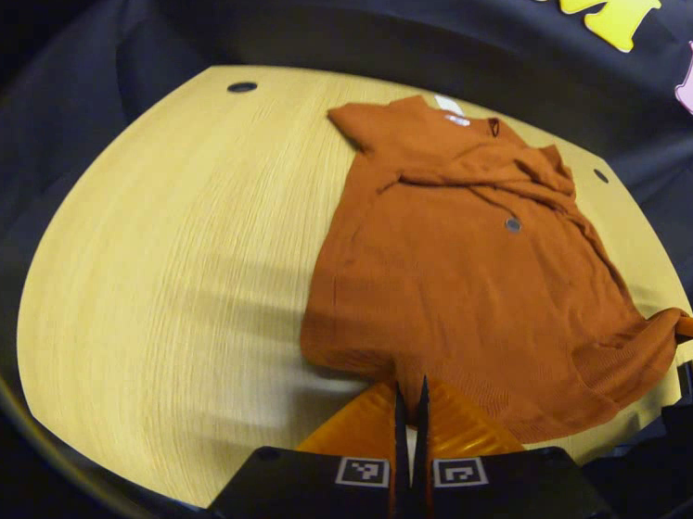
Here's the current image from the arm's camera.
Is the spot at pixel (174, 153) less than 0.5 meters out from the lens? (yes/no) Yes.
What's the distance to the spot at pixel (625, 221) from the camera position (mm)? 385 millimeters.
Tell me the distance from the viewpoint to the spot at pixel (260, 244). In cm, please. 22.9 centimeters.
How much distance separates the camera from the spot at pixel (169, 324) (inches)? 7.1 inches.
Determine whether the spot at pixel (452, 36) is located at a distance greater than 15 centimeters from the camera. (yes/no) Yes.
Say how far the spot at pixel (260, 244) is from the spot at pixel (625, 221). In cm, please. 63.2 centimeters.
